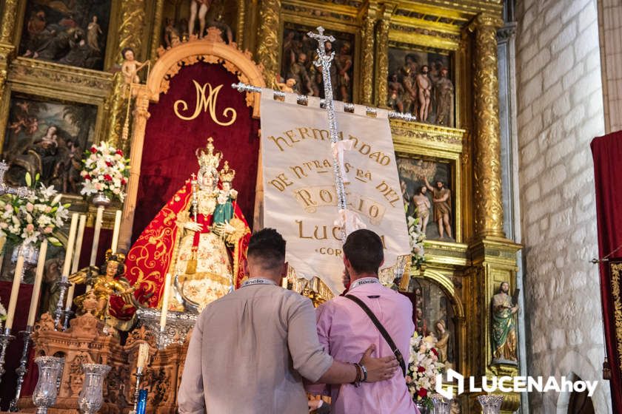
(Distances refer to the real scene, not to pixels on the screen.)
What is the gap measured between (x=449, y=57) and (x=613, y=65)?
3103 millimetres

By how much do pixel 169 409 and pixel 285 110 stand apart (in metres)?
2.45

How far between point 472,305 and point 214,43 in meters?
4.97

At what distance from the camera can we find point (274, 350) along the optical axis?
2938 mm

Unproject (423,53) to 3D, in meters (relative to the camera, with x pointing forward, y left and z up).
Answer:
(11.21, -1.75, 2.40)

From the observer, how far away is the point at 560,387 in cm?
913

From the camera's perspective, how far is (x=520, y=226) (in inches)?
421

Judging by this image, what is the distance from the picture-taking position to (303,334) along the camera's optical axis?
2.91 metres

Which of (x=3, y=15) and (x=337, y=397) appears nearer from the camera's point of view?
(x=337, y=397)

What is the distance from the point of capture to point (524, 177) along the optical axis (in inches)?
425

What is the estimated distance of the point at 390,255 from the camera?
17.7 ft

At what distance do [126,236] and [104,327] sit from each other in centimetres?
333

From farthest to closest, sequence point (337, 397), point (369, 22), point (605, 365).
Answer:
point (369, 22) → point (605, 365) → point (337, 397)

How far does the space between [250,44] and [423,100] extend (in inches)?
108

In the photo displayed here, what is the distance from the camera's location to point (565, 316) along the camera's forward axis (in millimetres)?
9219

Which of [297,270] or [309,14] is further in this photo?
[309,14]

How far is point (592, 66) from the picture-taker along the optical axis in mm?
9422

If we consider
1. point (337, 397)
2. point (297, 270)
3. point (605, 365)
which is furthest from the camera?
point (605, 365)

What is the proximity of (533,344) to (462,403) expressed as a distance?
1.33 meters

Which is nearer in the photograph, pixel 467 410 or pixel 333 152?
pixel 333 152

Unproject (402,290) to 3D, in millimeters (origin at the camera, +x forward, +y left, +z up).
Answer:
(7945, -1013, -923)

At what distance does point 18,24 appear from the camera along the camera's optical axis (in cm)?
942

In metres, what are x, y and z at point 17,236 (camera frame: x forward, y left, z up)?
(6.66, 2.73, -0.27)
